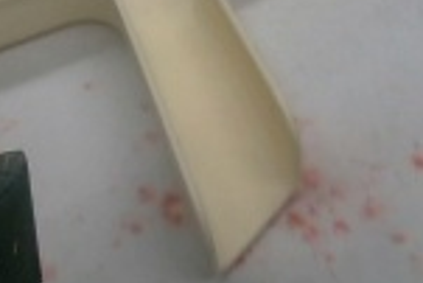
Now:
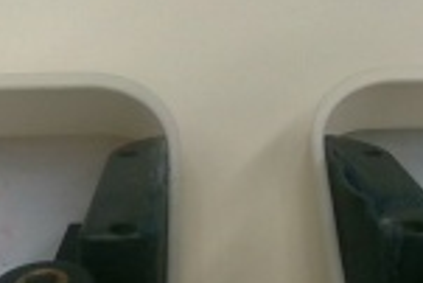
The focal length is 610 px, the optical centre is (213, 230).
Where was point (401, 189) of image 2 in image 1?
on the gripper
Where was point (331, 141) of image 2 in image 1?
on the gripper
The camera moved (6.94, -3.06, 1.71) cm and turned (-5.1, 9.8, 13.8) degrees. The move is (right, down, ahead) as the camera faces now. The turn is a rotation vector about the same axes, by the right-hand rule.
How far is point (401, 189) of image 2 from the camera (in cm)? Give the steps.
Same point in image 1: it moves with the camera, so can't triangulate
Depth ≈ 8.3 cm
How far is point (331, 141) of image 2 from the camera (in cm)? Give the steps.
Same point in image 1: it moves with the camera, so can't triangulate
Depth ≈ 9.9 cm
